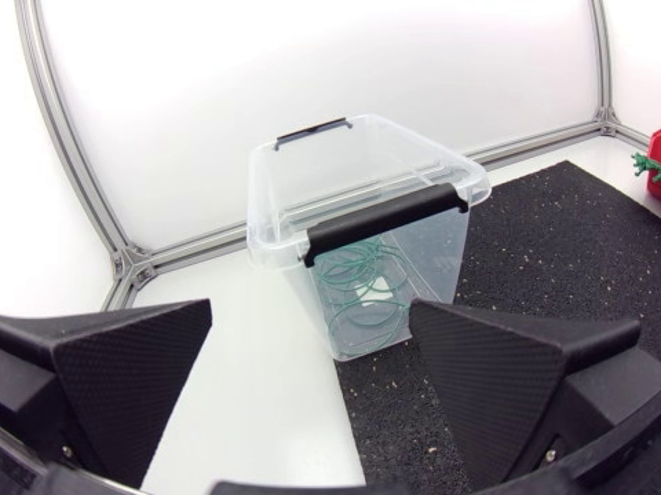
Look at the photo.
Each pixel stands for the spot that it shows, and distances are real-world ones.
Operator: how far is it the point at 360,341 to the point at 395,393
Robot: 6.4 centimetres.
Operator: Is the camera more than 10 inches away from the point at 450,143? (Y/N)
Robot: Y.
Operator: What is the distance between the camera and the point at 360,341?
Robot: 29.9 centimetres.
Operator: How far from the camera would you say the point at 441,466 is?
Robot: 20.2 centimetres.
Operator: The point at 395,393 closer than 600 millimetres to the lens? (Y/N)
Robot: Y.
